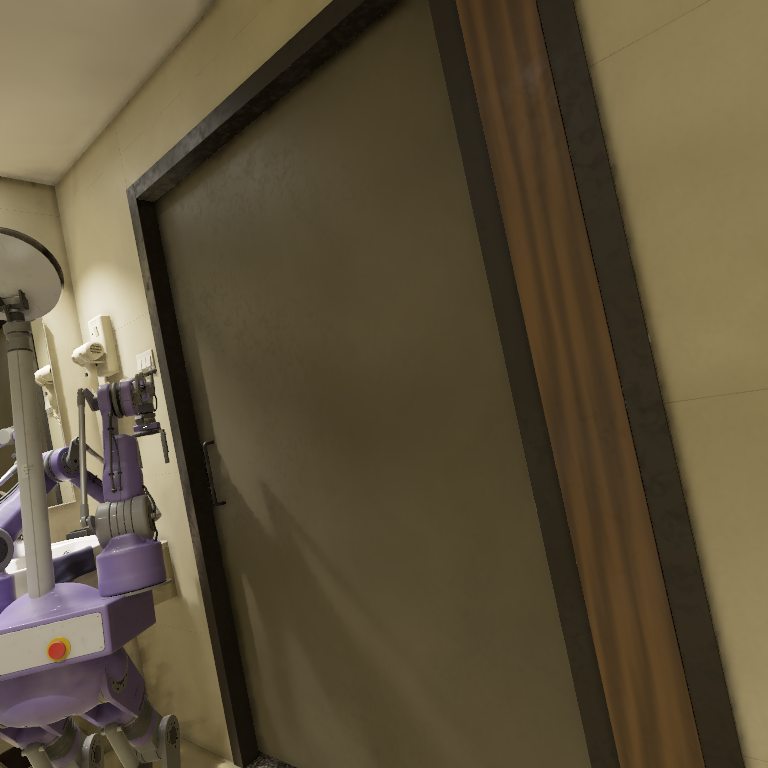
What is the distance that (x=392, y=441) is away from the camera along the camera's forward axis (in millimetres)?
1355

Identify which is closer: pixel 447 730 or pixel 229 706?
pixel 447 730

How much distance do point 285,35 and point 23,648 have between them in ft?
5.093

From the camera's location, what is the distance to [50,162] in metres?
2.145

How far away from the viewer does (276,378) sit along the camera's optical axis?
1.618 meters

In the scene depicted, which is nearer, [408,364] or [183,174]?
[408,364]

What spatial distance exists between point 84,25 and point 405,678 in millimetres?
2060

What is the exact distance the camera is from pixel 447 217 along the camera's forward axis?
119.1 cm

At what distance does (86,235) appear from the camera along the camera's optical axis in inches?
85.76

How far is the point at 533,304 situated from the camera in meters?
1.002

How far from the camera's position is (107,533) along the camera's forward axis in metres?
1.228

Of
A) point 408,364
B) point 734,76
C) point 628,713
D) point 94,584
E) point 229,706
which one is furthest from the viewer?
point 229,706

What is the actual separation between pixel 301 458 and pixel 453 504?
1.752 feet

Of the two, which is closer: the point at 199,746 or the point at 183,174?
the point at 183,174

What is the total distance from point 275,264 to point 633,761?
1.456 meters

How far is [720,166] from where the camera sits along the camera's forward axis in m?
0.808

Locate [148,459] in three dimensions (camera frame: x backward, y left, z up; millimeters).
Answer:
(-2035, 921, -295)

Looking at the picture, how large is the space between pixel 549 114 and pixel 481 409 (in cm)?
60.3

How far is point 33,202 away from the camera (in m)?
2.249

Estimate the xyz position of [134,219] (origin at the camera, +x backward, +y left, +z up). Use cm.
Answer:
(-191.1, 91.7, 60.4)

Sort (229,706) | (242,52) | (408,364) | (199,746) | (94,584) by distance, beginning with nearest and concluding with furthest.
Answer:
(408,364) < (242,52) < (94,584) < (229,706) < (199,746)

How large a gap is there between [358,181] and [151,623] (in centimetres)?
122.8

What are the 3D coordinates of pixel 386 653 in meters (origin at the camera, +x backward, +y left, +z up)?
(-1.442, -0.007, -0.747)
